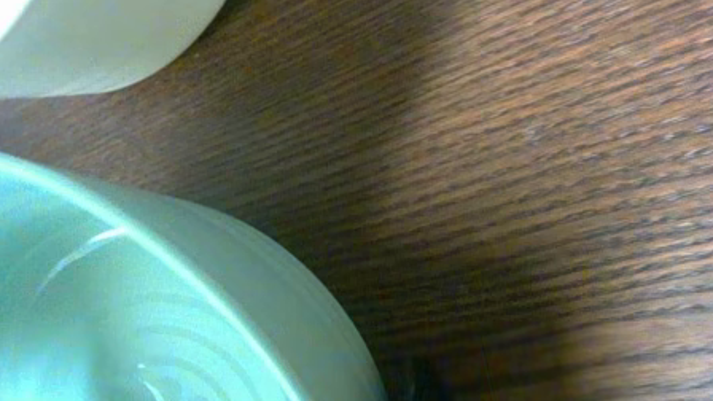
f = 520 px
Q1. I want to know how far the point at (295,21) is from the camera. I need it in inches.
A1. About 5 in.

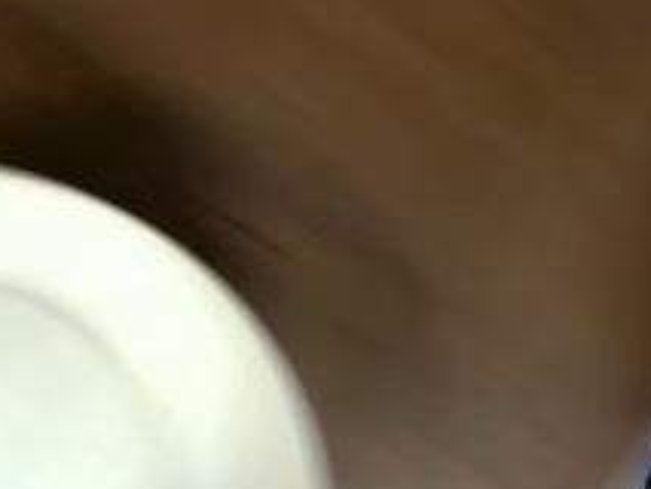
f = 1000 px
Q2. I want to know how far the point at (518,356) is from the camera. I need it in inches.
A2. About 13 in.

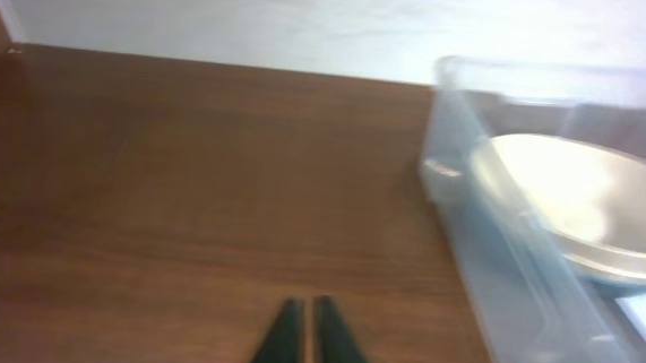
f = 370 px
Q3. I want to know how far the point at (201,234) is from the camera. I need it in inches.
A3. About 14 in.

